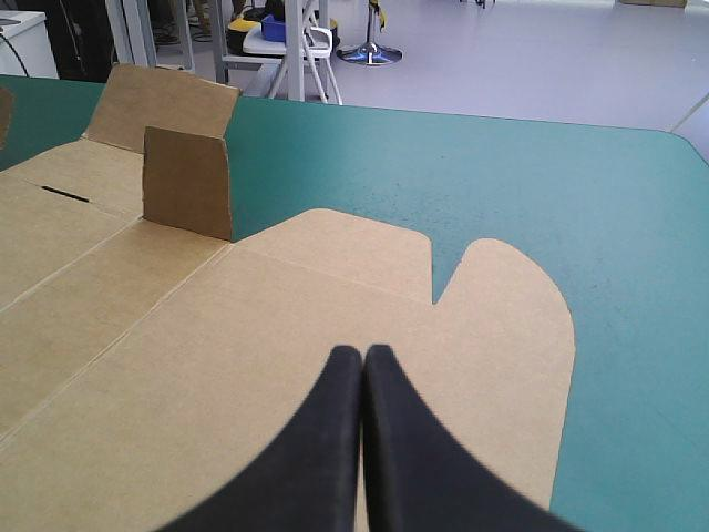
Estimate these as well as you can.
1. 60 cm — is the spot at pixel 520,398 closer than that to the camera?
yes
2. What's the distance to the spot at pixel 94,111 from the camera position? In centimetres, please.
68.7 cm
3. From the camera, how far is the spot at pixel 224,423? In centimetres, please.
32.0 cm
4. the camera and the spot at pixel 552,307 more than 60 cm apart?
no
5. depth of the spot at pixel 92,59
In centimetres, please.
252.3 cm
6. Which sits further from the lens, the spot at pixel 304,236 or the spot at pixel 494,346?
the spot at pixel 304,236
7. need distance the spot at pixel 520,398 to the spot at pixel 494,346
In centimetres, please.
4.5 cm
